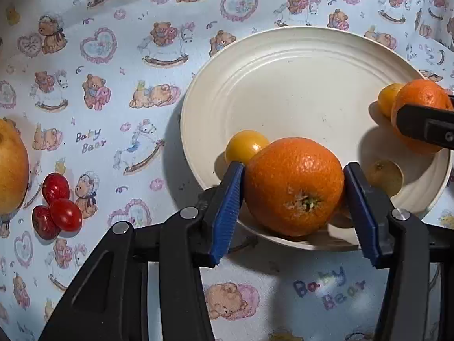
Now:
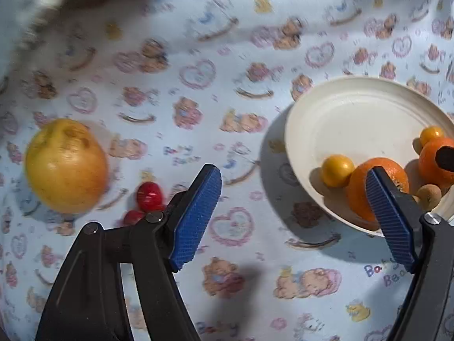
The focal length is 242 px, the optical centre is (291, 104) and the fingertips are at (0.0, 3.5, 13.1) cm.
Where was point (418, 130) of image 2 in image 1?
[376, 90]
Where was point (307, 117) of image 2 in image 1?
[223, 82]
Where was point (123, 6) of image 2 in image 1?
out of view
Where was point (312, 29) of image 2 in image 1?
out of view
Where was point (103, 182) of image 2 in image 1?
[24, 177]
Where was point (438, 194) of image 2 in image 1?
[397, 175]
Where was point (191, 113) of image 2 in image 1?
[100, 91]
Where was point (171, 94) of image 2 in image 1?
[78, 73]
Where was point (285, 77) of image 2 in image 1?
[199, 36]
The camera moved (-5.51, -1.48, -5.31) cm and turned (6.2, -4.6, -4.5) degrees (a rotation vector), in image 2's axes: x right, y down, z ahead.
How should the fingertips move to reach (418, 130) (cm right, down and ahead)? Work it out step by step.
In image 1: (376, 90)
Lens distortion: too large to triangulate
Depth by eye ≈ 25.0 cm
Right of the camera ≈ 14.6 cm
Down from the camera ≈ 3.0 cm
From the fingertips = (right, down, depth) - fingertips = (14.6, 3.0, 25.0) - (0.0, 3.5, 13.1) = (14.6, -0.5, 11.9) cm
Is that point where the fingertips would close? no
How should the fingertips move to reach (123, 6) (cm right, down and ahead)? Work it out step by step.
In image 1: out of view, so can't triangulate
Depth by eye ≈ 14.8 cm
Right of the camera ≈ -13.5 cm
Down from the camera ≈ -7.9 cm
From the fingertips = (right, down, depth) - fingertips = (-13.5, -7.9, 14.8) - (0.0, 3.5, 13.1) = (-13.5, -11.4, 1.7) cm
Is that point where the fingertips would close? no
